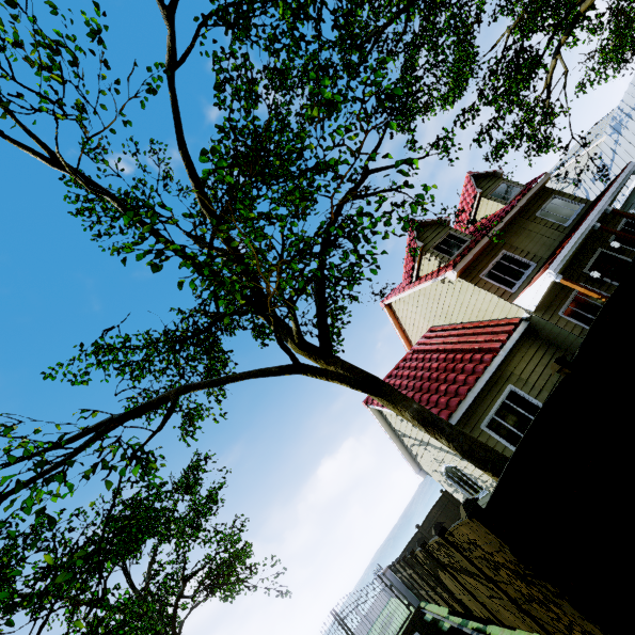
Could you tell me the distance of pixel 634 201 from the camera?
2225cm

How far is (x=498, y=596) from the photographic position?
661 centimetres

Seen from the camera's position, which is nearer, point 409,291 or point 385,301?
point 409,291

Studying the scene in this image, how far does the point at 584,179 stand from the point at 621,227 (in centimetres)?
1546

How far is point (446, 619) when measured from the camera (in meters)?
12.5

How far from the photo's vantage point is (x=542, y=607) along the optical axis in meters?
5.13

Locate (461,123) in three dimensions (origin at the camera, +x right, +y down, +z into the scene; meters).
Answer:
(5.48, -7.35, 12.69)

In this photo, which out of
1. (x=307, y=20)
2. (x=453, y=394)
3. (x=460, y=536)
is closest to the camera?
(x=460, y=536)

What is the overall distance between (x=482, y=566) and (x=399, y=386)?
808 centimetres

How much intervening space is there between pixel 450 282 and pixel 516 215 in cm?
488

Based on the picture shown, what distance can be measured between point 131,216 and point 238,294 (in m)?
2.56

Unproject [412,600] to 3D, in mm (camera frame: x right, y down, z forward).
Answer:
(5557, 16365, 19769)

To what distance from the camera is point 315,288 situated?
1030cm

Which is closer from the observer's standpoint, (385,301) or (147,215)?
(147,215)

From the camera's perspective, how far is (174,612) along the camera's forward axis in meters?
15.2

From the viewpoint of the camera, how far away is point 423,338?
1630 centimetres

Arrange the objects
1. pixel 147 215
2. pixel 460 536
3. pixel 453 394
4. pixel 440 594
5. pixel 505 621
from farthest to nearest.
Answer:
pixel 440 594 > pixel 453 394 > pixel 505 621 > pixel 460 536 > pixel 147 215

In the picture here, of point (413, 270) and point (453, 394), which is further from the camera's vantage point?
point (413, 270)

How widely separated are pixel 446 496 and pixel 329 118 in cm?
2339

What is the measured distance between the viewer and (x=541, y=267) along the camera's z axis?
12.7 meters

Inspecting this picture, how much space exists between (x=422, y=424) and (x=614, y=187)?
12.5 metres

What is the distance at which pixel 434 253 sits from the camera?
14.5 m

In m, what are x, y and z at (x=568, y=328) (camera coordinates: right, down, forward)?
(8.68, 0.36, 11.54)
